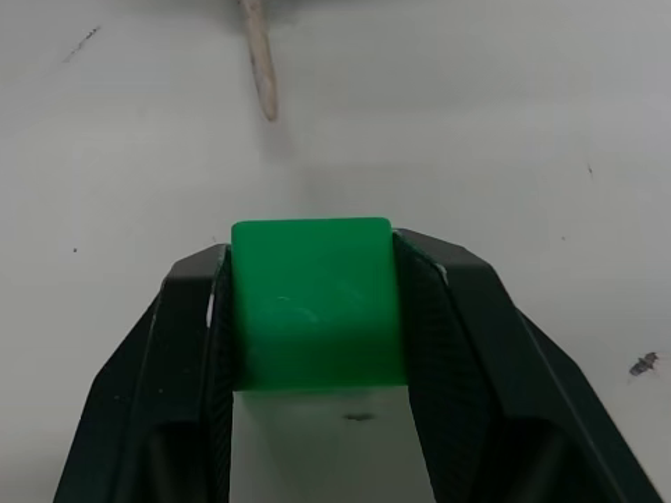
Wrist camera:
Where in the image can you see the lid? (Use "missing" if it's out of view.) missing
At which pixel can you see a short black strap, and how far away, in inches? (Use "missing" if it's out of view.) missing
